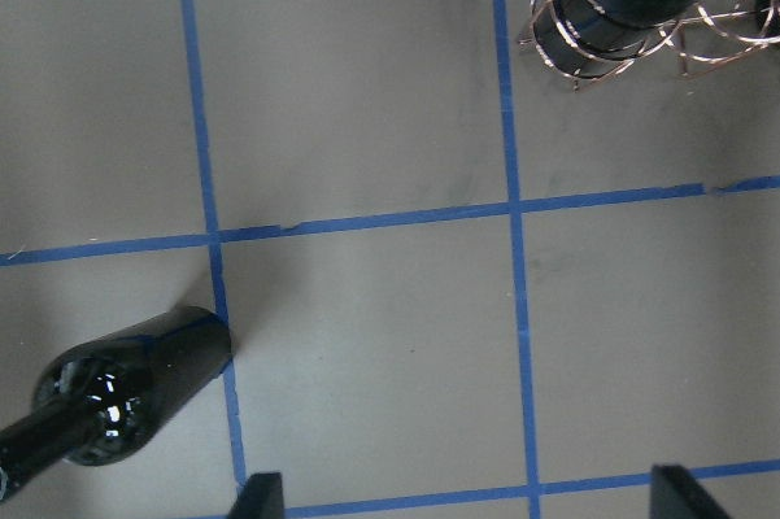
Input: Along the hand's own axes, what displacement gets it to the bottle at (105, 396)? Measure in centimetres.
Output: Shift 18.5 centimetres to the left, 3.3 centimetres down and 16.9 centimetres forward.
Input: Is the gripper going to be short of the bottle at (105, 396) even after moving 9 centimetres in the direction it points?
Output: yes
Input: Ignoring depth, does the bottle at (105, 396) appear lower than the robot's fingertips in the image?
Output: No.
